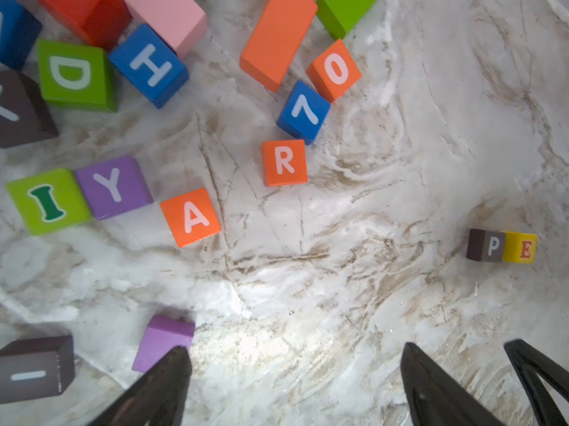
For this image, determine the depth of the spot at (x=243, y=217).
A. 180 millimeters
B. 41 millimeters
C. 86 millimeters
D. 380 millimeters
A
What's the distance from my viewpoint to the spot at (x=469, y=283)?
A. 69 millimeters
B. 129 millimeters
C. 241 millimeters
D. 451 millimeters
C
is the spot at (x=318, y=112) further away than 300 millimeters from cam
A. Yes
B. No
B
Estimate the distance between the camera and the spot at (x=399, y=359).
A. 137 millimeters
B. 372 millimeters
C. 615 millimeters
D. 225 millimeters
D
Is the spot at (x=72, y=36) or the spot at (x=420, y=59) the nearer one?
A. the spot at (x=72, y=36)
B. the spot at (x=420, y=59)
A
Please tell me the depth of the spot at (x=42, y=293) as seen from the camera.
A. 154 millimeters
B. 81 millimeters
A
